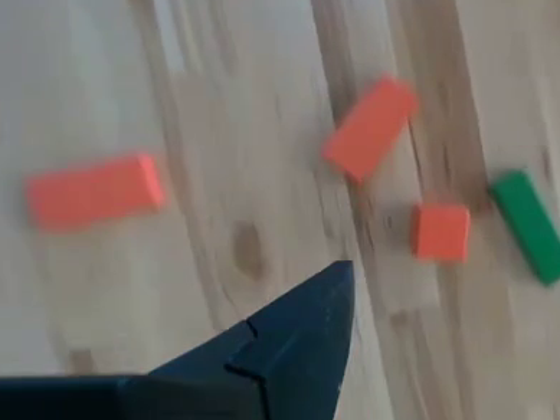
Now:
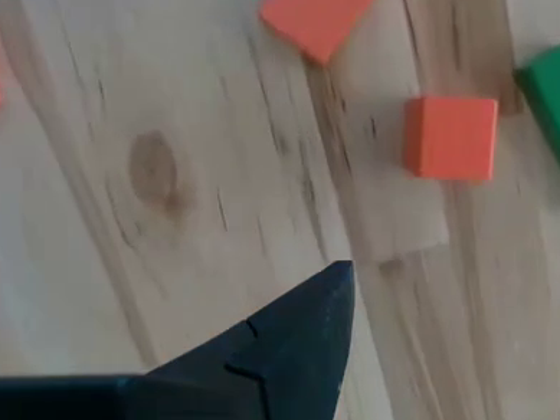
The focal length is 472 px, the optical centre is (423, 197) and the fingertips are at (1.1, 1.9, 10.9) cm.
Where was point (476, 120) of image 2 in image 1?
[455, 219]
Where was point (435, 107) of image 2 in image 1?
[427, 210]
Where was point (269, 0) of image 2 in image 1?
[328, 144]
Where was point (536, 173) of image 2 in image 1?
[503, 257]
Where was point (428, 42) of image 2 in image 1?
[428, 169]
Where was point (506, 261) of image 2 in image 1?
[481, 318]
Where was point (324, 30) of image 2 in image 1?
[361, 161]
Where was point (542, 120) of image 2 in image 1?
[507, 220]
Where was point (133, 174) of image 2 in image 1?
[233, 250]
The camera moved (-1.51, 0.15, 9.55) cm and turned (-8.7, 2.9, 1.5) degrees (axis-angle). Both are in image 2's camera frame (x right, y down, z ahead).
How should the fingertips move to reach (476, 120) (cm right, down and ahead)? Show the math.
In image 1: (455, 219)
Lens distortion: small
Corrected for the turn = (455, 219) rotated by (8.7, -2.9, -1.5) degrees = (431, 147)
Disparity in x = 431 - 476 = -45 px
Pixels from centre = 431 - 423 = 8 px
Depth = (focal length * move right - pixels from centre * move ahead) / disparity = (472 * (-1.51) - 8 * 9.55) / (-45) = (-712.72 - 76.4) / (-45) = -789.12 / (-45) = 17.5 cm
Right of the camera = (x - centre x) * depth / focal length = (476 - 423) * 17.5 / 472 = 2.0 cm
Down from the camera = (y - centre y) * depth / focal length = (120 - 197) * 17.5 / 472 = -2.9 cm
Offset = (right, down, depth) - fingertips = (2.0, -2.9, 17.5) - (1.1, 1.9, 10.9) = (0.9, -4.8, 6.6) cm
Between the fingers? no
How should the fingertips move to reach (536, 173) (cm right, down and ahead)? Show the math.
In image 1: (503, 257)
Lens distortion: small
Corrected for the turn = (503, 257) rotated by (8.7, -2.9, -1.5) degrees = (479, 183)
Disparity in x = 479 - 536 = -57 px
Pixels from centre = 479 - 423 = 56 px
Depth = (focal length * move right - pixels from centre * move ahead) / disparity = (472 * (-1.51) - 56 * 9.55) / (-57) = (-712.72 - 534.8) / (-57) = -1247.52 / (-57) = 21.9 cm
Right of the camera = (x - centre x) * depth / focal length = (536 - 423) * 21.9 / 472 = 5.2 cm
Down from the camera = (y - centre y) * depth / focal length = (173 - 197) * 21.9 / 472 = -1.1 cm
Offset = (right, down, depth) - fingertips = (5.2, -1.1, 21.9) - (1.1, 1.9, 10.9) = (4.1, -3.0, 11.0) cm
Between the fingers? no
